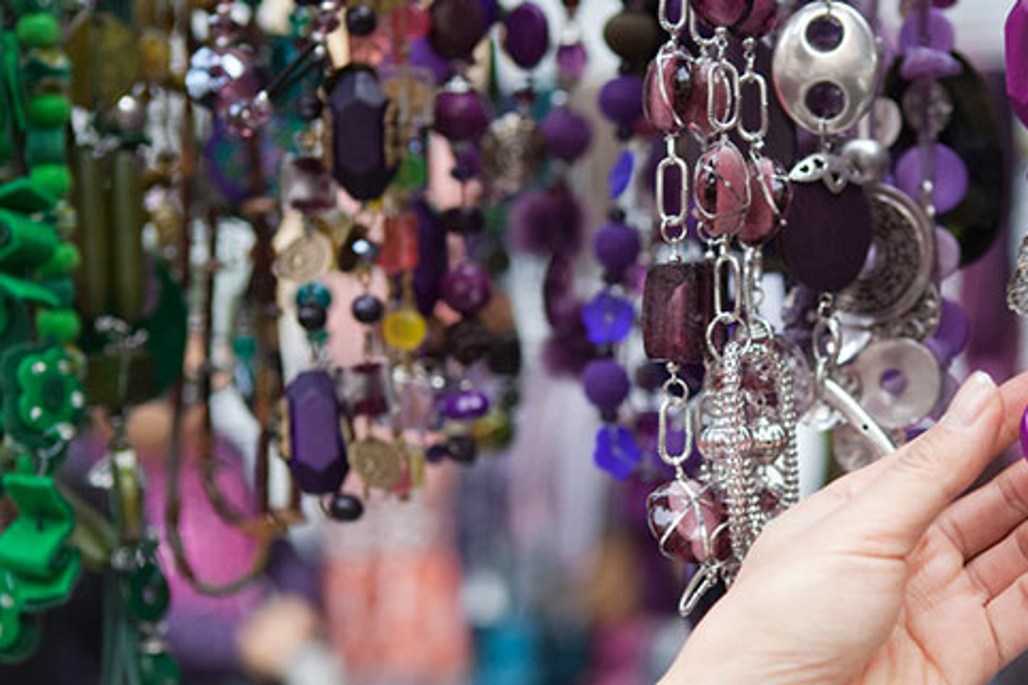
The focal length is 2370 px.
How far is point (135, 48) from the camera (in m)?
0.839
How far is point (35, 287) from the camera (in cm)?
80.6
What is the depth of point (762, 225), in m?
0.737
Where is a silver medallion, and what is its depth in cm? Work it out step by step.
Pixel: (892, 259)
Endpoints: (877, 321), (907, 197)
Span in pixels = √((907 - 877)² + (321 - 197)²) = 128 px
Physical span ≈ 4.2 cm
Depth = focal length · physical span / span in pixels = 2370 · 4.2 / 128 = 77.8 cm
